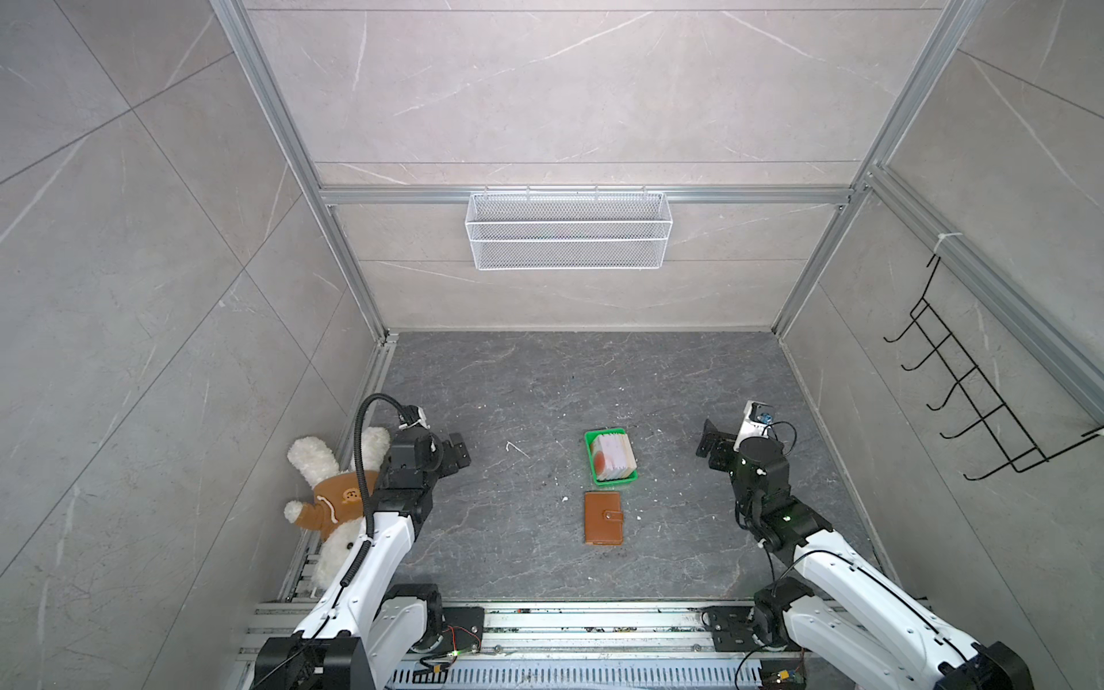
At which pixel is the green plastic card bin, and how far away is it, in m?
(589, 436), 0.976 m
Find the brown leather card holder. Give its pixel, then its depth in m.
(603, 516), 0.864 m
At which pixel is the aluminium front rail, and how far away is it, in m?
(510, 630), 0.762 m
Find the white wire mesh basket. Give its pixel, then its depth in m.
(497, 238), 0.955 m
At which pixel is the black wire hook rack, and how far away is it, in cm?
(1022, 451), 59.0 cm
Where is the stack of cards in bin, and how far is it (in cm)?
(613, 454), 92.2 cm
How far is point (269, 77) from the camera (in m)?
0.761
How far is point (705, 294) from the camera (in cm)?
117.9
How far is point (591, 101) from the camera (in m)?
0.800
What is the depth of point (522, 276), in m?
1.127
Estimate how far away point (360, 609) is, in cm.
44.7
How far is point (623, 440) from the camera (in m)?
0.944
